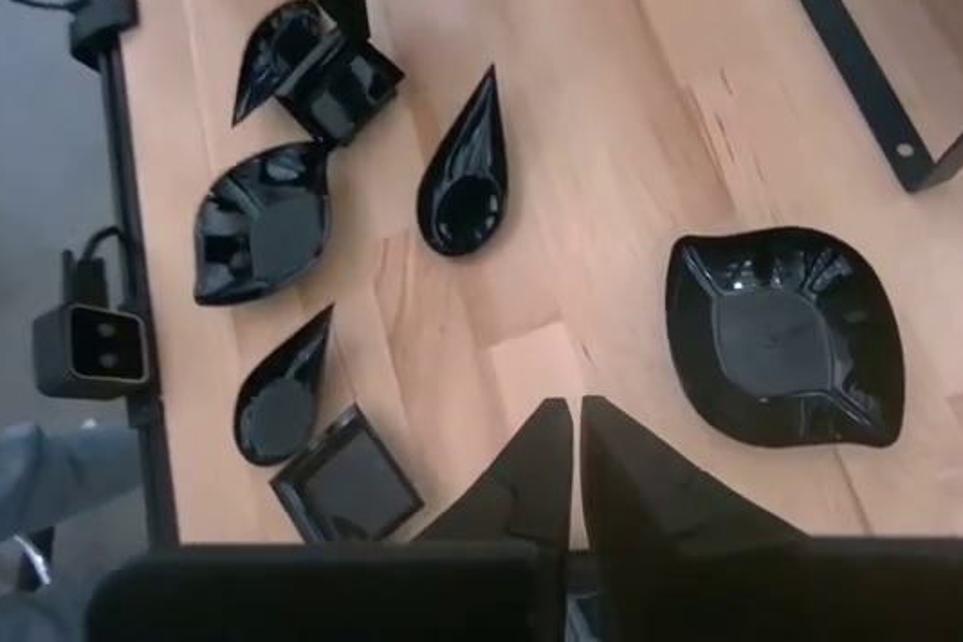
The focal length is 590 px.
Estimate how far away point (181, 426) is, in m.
0.335
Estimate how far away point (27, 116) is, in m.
1.635
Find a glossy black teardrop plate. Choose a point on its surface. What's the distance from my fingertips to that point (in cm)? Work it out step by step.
Where the fingertips would meet: at (577, 420), depth ≈ 10.9 cm
Glossy black teardrop plate: at (779, 311), depth ≈ 23.7 cm
Forward = object depth - fingertip depth = 23.7 - 10.9 = 12.8 cm
Right of the fingertips ≈ 9.5 cm
Down from the fingertips ≈ -2.3 cm
Straight-line distance = √(forward² + right² + down²) = √(12.8² + 9.5² + (-2.3)²) = 16.1 cm
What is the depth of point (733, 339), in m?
0.239
